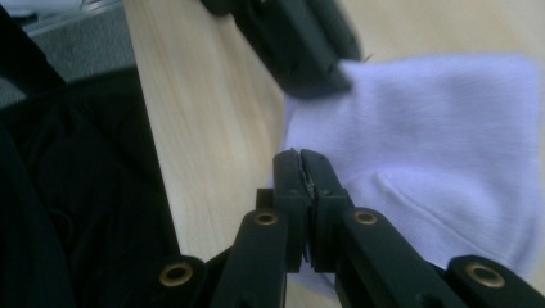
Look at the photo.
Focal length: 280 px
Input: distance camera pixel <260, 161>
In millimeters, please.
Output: 129 millimeters
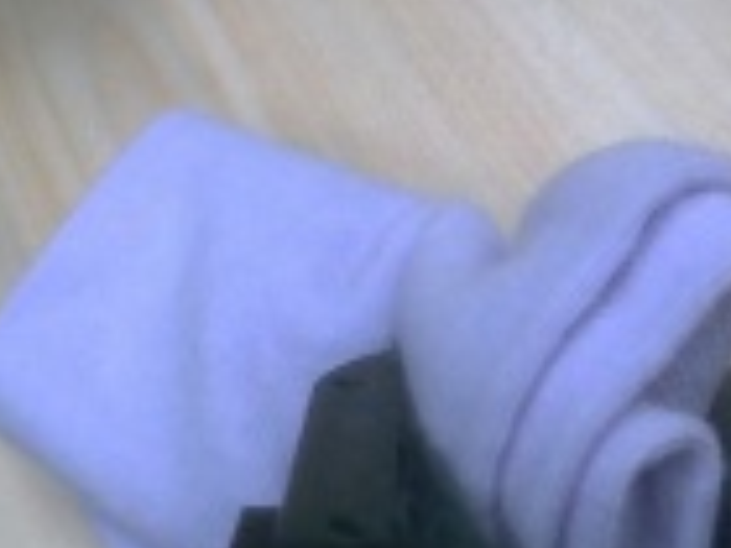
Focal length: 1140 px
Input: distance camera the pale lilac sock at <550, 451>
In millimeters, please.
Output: 75 millimeters
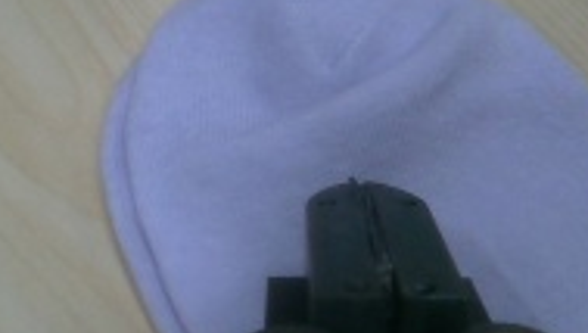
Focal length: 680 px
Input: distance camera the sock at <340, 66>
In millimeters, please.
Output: 112 millimeters
